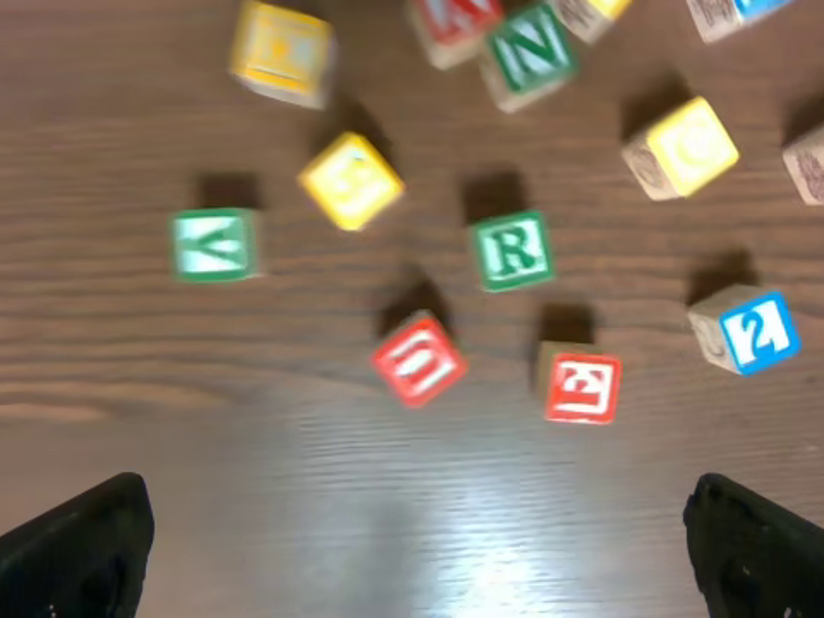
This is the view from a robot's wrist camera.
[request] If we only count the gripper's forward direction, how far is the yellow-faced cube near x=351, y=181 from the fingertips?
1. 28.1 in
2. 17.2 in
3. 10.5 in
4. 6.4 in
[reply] 4.
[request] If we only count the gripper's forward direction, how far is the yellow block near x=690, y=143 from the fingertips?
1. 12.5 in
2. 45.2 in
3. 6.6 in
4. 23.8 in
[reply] 3.
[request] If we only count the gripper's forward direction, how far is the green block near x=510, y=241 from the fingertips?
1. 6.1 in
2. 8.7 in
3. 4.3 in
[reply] 1.
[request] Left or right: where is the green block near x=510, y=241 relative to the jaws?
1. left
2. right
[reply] 2.
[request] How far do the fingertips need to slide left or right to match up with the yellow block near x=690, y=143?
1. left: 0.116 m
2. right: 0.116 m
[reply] 2.
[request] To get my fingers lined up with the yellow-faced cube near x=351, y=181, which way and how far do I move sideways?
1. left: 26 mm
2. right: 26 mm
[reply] 1.
